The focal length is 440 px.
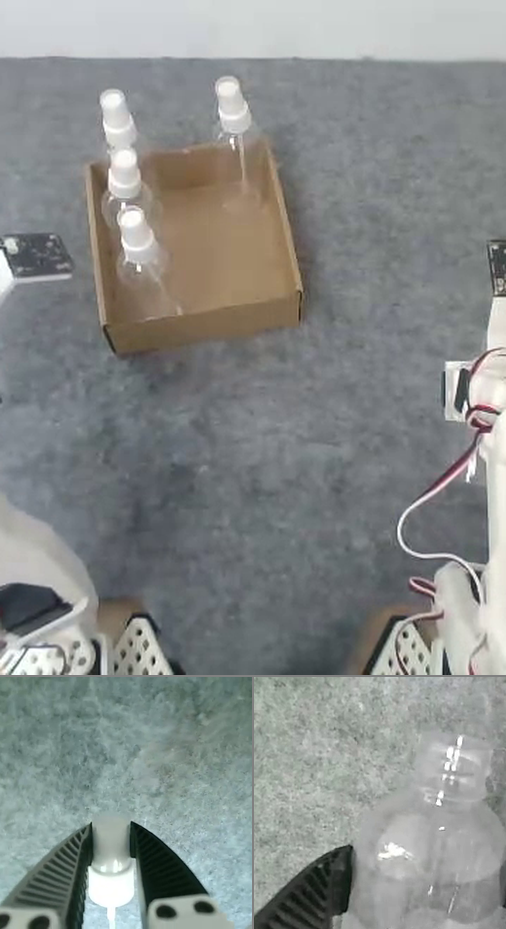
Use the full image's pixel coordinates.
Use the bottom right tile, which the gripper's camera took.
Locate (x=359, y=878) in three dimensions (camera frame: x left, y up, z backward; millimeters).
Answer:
(6, -23, -135)

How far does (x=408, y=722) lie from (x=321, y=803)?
0.138 feet

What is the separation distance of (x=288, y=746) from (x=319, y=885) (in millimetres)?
63

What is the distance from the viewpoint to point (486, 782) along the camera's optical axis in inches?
6.08

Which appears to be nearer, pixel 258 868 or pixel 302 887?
pixel 302 887

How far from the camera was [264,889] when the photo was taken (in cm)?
16.1

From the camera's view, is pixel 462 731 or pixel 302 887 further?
pixel 462 731

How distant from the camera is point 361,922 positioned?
139 mm

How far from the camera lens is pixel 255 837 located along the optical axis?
16.1 cm

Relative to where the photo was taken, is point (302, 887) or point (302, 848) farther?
point (302, 848)

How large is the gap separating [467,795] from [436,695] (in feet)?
0.13

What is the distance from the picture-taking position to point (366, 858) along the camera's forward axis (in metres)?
0.14

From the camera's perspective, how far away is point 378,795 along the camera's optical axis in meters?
0.16

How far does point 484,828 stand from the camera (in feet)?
0.44

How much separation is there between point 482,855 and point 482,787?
2.3 cm

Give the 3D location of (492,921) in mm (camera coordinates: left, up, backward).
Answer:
(-35, -37, -137)

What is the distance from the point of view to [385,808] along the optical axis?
5.86 inches
